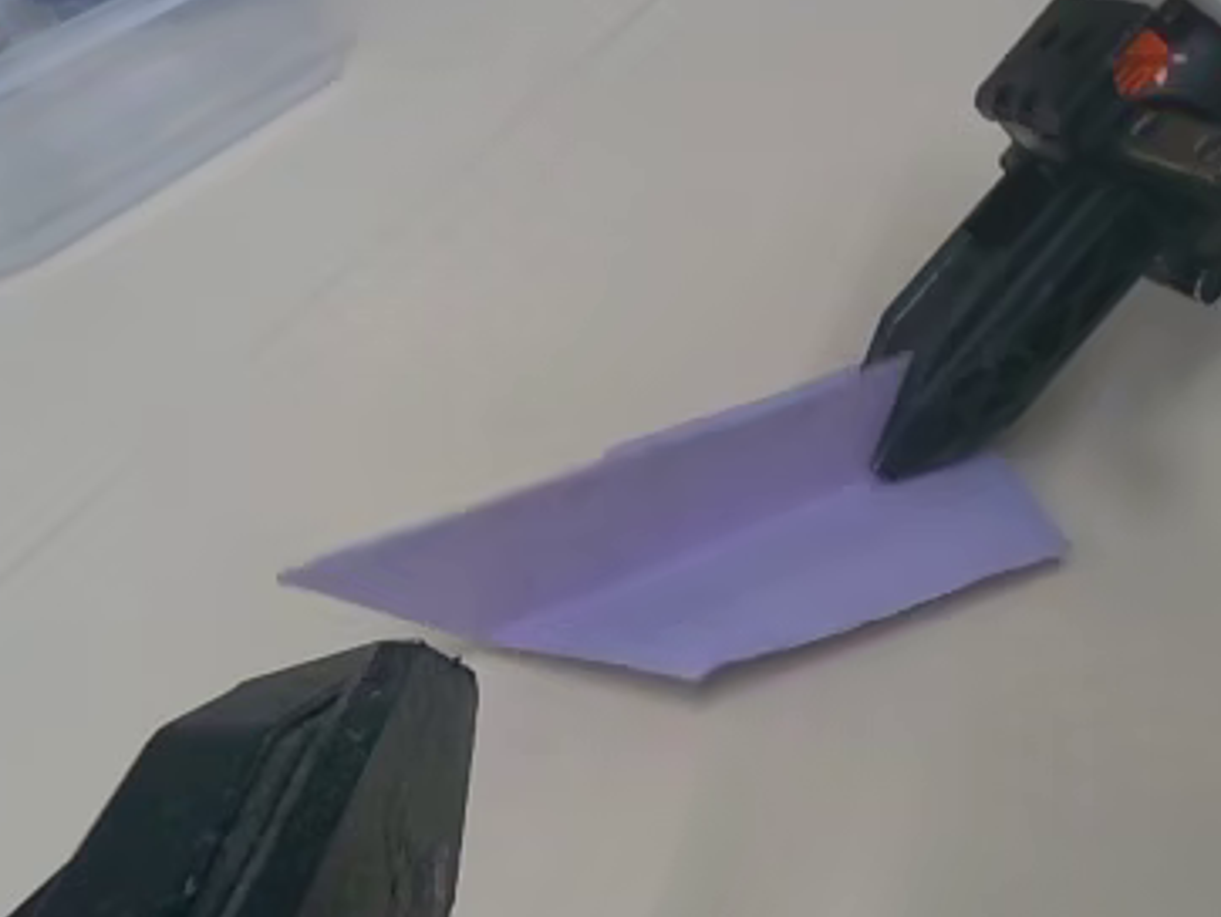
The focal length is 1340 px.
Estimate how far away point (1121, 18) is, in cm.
25.4
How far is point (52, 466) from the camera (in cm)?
34.7
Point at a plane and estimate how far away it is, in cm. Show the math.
Location: (693, 551)
Edge pixels: (634, 443), (712, 673)
Size in pixels = √((712 - 634)² + (673 - 443)²) = 243 px
Physical size ≈ 4.8 cm
Depth = focal length · physical size / size in pixels = 1340 · 4.8 / 243 = 26.5 cm
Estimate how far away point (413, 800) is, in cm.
8.5
